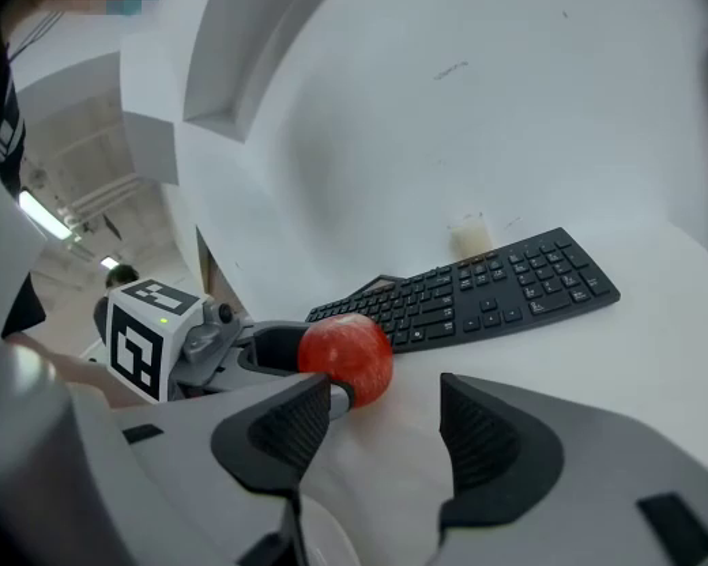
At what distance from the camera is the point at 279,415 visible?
0.214ft

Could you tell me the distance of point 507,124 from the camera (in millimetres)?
182

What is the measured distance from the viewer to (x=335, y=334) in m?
0.148

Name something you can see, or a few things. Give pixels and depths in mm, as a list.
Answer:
- apple (345, 355): 139 mm

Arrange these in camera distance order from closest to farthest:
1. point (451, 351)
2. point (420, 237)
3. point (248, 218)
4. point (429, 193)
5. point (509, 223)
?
point (451, 351) < point (509, 223) < point (429, 193) < point (420, 237) < point (248, 218)

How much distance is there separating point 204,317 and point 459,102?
1.280 ft

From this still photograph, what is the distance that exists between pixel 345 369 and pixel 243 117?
770 mm

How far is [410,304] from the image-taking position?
0.255 metres

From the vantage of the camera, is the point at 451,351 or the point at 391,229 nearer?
the point at 451,351

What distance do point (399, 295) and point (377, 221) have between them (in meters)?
0.194

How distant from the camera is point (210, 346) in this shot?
0.143m

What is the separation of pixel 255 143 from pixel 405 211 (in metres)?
0.530

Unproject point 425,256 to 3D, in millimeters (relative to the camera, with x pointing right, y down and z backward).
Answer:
(138, -51, -382)

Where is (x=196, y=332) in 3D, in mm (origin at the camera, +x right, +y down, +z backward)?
(-124, 40, -144)

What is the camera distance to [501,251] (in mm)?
222

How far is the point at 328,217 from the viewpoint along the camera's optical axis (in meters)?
0.501

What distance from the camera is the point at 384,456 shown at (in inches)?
5.34

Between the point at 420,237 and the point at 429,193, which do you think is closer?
the point at 429,193
